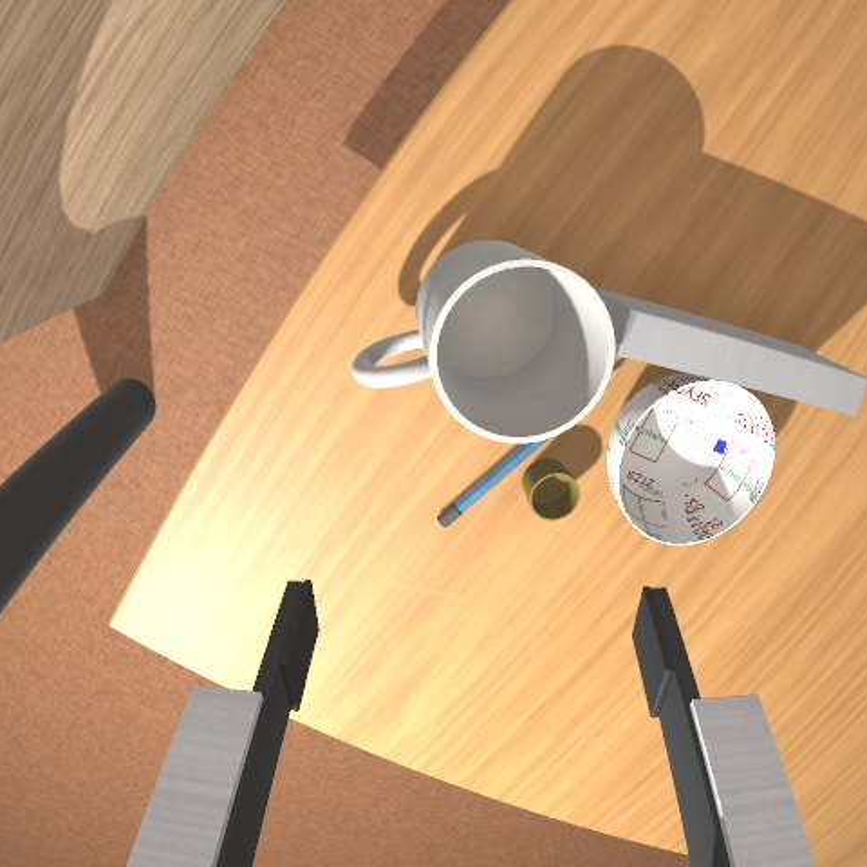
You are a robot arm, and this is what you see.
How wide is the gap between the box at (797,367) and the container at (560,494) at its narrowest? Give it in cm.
8.4
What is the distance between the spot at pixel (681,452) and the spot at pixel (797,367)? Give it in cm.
11.3
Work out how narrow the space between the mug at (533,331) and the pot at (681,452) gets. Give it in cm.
5.4
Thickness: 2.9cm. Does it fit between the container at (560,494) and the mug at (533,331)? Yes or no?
yes
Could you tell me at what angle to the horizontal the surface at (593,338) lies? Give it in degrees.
90
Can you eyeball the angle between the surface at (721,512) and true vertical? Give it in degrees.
8
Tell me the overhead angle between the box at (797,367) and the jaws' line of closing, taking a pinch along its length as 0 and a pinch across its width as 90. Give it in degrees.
12
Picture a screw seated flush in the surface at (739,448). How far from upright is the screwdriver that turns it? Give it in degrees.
68
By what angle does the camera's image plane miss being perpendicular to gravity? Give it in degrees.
21
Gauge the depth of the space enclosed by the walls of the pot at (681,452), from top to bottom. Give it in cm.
4.2
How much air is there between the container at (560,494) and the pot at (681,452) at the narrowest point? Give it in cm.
1.9
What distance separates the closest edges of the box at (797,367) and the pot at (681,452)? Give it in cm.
0.6
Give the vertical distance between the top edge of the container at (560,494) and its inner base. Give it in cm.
2.0
